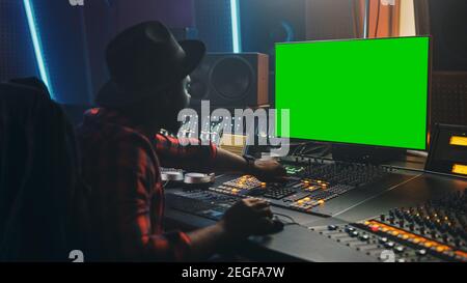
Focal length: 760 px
[INFO] the black fedora hat near (146, 63) span: 0.36 m.
[INFO] length of the monitor stand: 0.29 m.
[INFO] the red plaid shirt - width: 0.44 m.
[INFO] closer to viewer the computer monitor vs the red plaid shirt: The red plaid shirt.
[INFO] farther one between the audio engineer and the monitor stand: The monitor stand.
